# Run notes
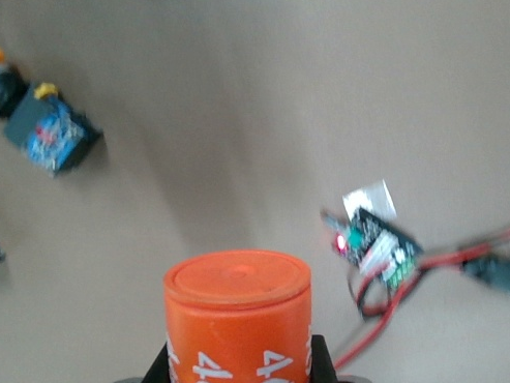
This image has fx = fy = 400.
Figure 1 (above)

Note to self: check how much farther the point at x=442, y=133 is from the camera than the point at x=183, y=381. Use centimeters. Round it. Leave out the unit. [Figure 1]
14
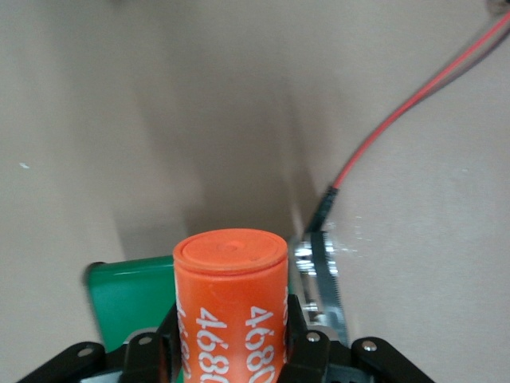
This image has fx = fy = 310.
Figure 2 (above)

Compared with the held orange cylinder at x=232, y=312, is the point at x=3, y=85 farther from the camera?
yes
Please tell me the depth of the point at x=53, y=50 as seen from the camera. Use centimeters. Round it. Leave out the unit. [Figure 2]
27
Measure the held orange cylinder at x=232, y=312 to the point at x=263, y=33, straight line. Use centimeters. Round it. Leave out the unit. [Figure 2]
20
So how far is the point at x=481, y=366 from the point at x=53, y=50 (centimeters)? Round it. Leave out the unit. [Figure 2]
44
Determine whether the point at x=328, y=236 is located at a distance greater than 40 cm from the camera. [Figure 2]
no
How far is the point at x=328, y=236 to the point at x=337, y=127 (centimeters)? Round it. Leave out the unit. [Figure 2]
8
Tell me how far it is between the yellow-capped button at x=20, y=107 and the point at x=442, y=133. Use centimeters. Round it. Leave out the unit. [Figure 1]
26
